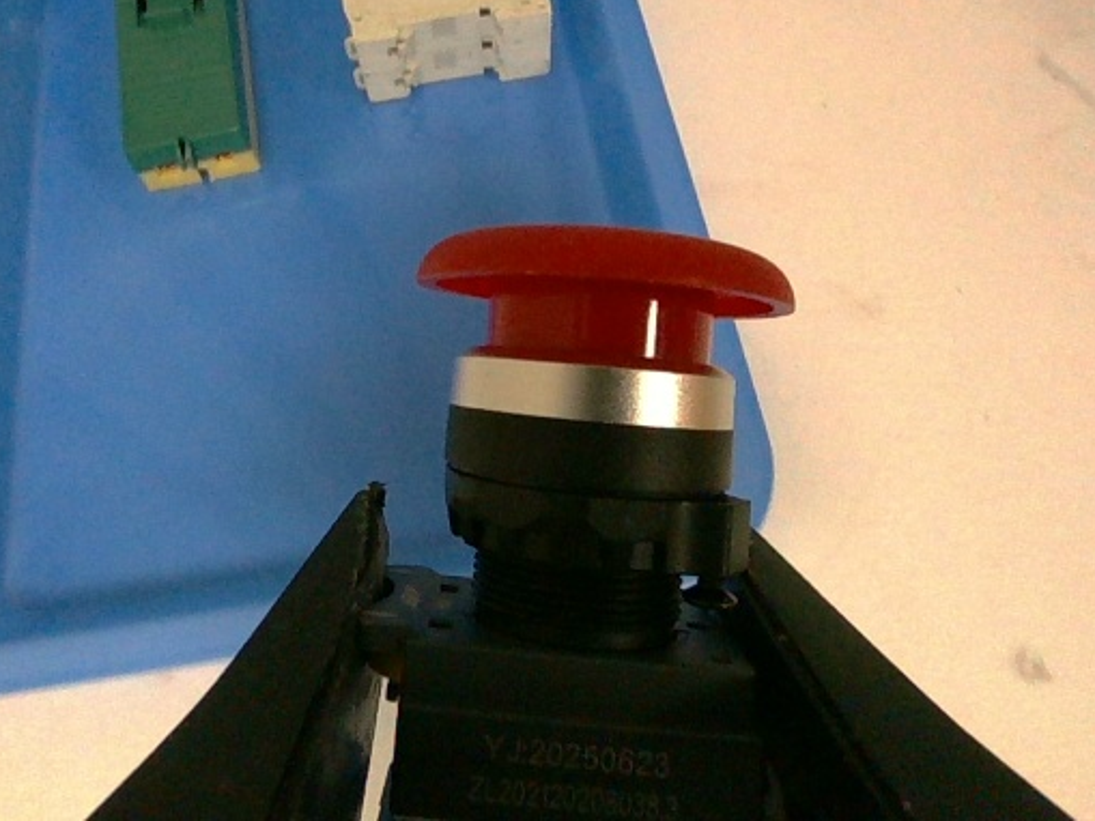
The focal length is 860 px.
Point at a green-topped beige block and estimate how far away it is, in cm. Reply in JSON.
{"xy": [173, 48], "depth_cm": 31.3}
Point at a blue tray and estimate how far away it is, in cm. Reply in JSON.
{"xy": [201, 433], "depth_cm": 28.6}
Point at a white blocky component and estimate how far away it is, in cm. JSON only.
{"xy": [442, 7], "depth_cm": 30.7}
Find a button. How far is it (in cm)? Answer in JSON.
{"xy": [603, 276], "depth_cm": 7.9}
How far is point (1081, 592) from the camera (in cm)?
25.5
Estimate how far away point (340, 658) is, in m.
0.072
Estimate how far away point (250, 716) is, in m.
0.066
